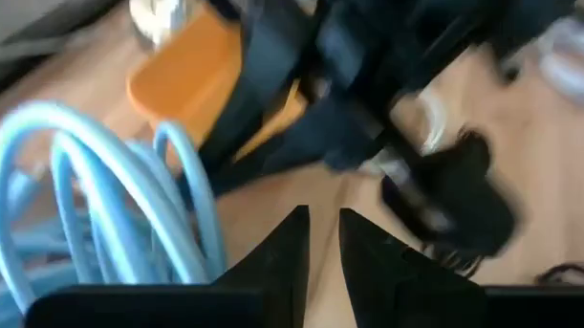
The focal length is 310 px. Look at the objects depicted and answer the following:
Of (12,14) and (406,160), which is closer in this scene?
(406,160)

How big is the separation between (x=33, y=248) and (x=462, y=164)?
221 mm

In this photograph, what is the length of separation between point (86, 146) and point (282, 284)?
6.8 centimetres

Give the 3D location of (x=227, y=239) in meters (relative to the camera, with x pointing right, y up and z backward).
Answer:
(-0.057, -0.066, -0.271)

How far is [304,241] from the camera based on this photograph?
0.081 metres

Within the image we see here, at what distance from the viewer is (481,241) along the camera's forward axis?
11.2cm

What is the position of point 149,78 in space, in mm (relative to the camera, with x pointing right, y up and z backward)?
(-120, 71, -261)

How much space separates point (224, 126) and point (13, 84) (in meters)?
0.321

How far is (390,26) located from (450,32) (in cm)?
2.5

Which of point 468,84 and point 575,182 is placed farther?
point 468,84

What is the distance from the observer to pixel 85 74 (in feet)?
1.086

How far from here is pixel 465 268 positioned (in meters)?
0.281

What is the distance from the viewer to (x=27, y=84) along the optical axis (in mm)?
315

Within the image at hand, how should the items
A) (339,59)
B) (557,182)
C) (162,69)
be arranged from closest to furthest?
1. (339,59)
2. (162,69)
3. (557,182)

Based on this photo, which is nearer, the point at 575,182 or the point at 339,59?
the point at 339,59

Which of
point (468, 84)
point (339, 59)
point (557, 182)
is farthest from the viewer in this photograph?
point (468, 84)

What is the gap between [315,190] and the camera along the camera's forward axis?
30.7 centimetres

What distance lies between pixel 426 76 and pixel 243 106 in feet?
0.230

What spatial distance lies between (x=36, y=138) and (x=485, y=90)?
0.525 metres

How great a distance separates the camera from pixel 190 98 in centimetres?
32.4

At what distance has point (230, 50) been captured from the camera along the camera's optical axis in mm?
363

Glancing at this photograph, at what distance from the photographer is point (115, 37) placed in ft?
1.185

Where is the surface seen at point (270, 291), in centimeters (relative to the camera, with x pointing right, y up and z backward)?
(-0.3, -1.6, -4.0)
